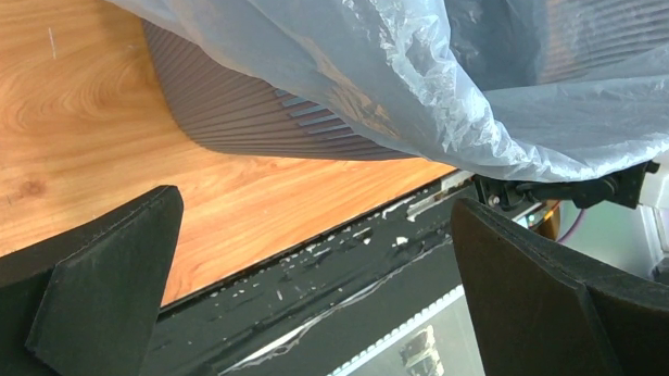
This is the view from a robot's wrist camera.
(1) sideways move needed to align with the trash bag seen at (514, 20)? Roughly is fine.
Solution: My estimate is 13 centimetres to the right.
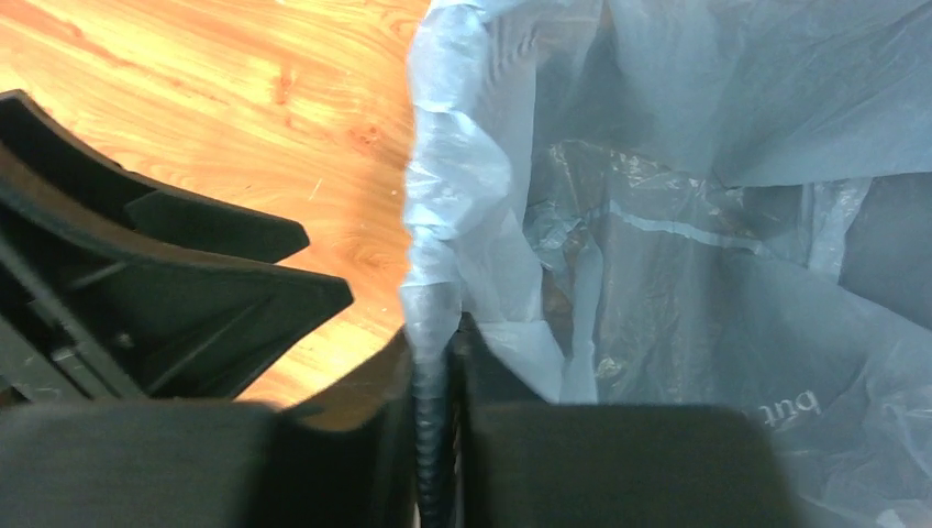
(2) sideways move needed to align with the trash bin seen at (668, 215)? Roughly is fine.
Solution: My estimate is 16 centimetres to the right.
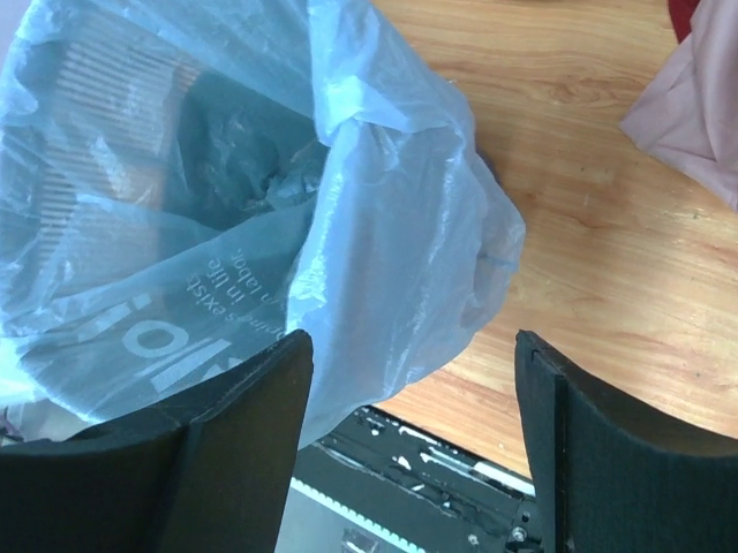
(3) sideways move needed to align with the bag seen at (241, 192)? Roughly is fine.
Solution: My estimate is 16 centimetres to the left.
